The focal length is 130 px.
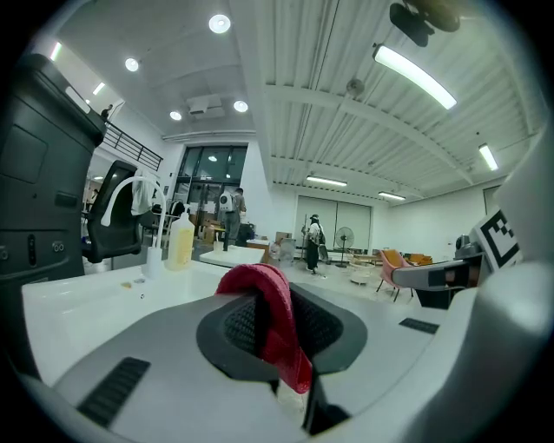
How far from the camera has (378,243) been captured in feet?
17.146

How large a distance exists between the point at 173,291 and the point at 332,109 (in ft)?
9.045

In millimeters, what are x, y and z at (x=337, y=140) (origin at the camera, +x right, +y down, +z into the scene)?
(1271, -1710, 2359)

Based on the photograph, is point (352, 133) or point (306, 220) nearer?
point (352, 133)

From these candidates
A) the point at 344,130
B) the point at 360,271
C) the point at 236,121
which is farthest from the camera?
the point at 236,121

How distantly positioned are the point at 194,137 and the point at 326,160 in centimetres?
606.9

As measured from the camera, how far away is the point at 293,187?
5.459 metres

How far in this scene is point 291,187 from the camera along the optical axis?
17.893ft

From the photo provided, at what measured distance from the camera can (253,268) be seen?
9.4 centimetres

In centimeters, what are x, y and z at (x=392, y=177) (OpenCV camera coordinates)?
(364.7, -137.5, 322.2)

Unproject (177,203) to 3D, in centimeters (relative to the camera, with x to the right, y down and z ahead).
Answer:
(-425.2, -75.7, 480.3)

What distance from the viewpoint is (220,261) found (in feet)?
2.823

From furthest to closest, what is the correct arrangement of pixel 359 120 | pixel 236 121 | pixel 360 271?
pixel 236 121, pixel 360 271, pixel 359 120

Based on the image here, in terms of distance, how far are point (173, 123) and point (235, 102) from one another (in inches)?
132.99

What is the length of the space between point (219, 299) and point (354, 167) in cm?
419.5

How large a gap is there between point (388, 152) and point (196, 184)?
703.0cm

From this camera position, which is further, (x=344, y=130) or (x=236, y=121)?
(x=236, y=121)

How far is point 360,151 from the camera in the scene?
252.7 centimetres

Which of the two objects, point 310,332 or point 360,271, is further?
point 360,271

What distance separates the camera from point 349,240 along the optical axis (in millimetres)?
4993

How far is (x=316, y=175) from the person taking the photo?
414.0 cm

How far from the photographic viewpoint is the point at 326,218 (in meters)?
5.441

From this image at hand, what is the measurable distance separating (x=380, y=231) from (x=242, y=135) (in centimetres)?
784.7
